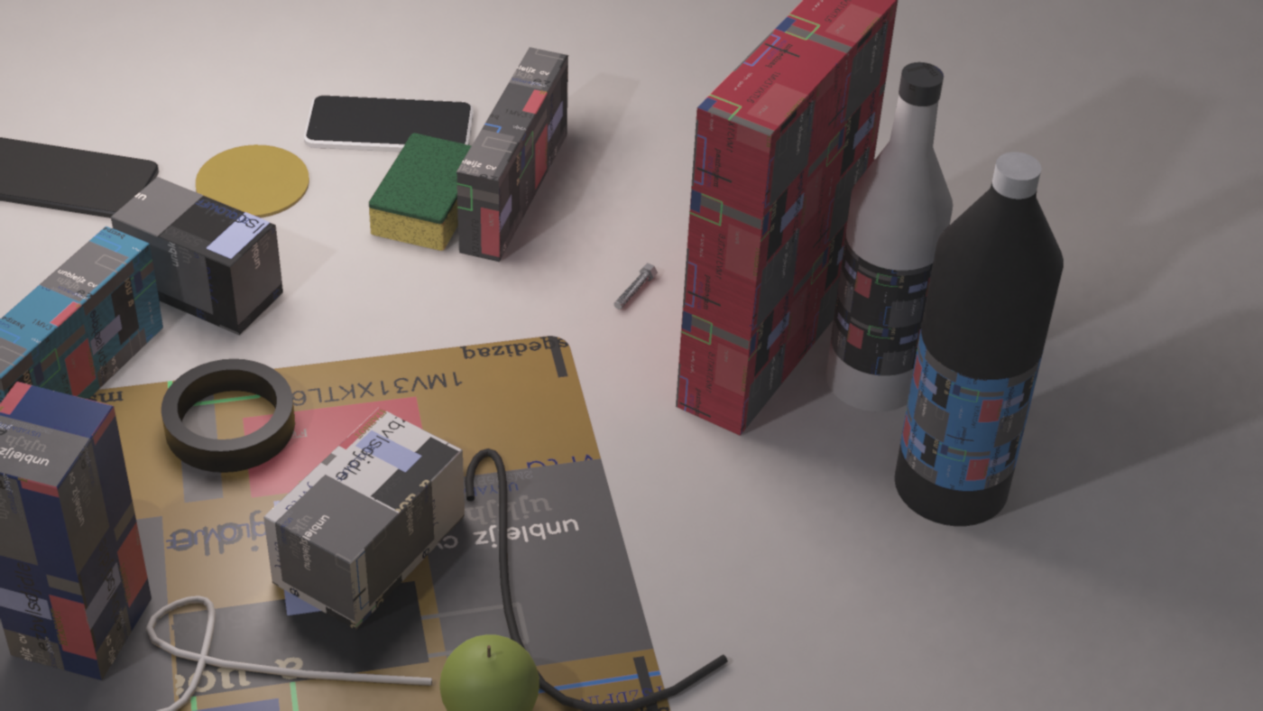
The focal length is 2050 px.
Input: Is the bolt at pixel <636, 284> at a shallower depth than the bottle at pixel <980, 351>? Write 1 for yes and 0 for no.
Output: 0
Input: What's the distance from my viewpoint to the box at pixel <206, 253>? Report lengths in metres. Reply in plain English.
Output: That's 1.63 metres.
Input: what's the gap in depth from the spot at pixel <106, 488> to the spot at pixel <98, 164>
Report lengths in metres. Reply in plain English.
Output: The spot at pixel <98, 164> is farther by 0.46 metres.
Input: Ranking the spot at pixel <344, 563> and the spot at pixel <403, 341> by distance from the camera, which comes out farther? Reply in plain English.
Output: That's the spot at pixel <403, 341>.
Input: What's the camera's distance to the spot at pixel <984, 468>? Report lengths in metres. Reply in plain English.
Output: 1.51 metres from the camera.
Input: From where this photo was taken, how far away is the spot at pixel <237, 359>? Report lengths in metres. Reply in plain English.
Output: It's roughly 1.62 metres from the lens.
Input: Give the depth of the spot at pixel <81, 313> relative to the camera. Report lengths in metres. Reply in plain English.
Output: Estimated at 1.56 metres.
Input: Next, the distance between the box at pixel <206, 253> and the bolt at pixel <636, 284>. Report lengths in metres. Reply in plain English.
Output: 0.35 metres
